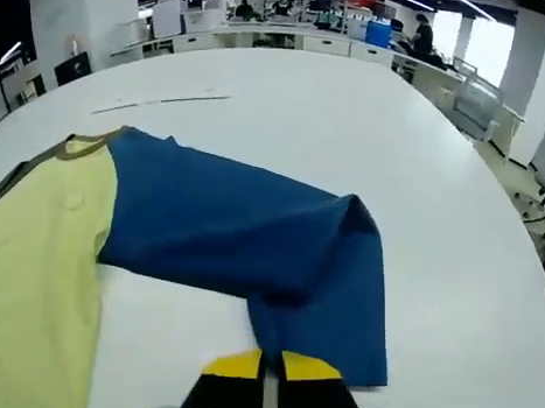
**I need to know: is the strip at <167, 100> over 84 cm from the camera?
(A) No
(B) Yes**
A

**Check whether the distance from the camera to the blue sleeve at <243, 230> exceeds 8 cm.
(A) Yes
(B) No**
A

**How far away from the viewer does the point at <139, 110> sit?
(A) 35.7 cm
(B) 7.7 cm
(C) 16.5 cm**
A

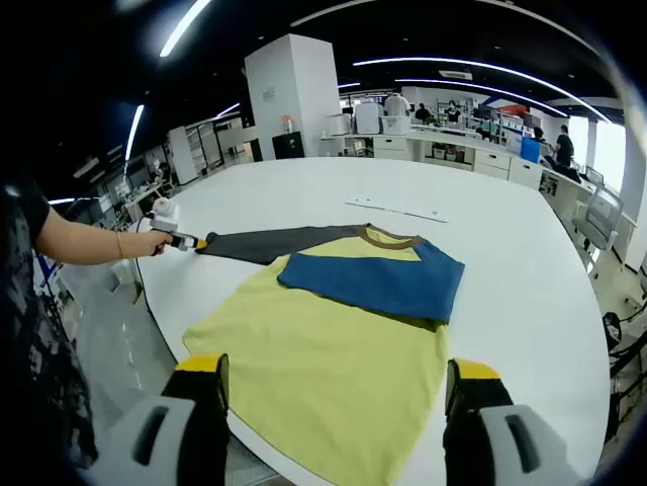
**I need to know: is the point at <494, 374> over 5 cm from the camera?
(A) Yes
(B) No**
A

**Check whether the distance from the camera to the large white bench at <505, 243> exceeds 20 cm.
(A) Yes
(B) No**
A

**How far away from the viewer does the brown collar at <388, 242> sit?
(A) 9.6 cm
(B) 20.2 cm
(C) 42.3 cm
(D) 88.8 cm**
C

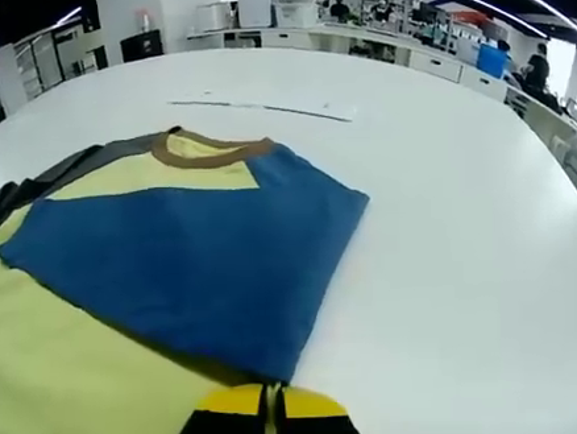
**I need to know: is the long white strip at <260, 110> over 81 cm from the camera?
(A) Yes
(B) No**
B

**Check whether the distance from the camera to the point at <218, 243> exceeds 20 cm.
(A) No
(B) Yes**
A

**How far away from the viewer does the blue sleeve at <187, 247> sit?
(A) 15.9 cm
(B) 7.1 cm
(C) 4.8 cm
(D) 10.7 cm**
A

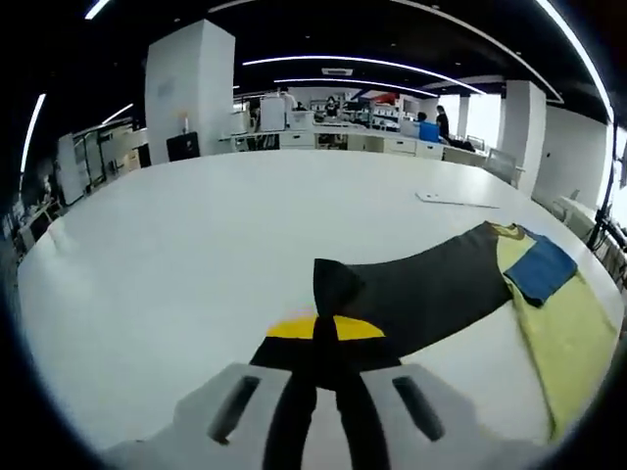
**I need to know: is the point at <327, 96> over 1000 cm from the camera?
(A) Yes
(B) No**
B

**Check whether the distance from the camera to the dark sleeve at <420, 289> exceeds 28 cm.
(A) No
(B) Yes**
A

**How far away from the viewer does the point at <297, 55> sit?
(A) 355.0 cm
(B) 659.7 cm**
A

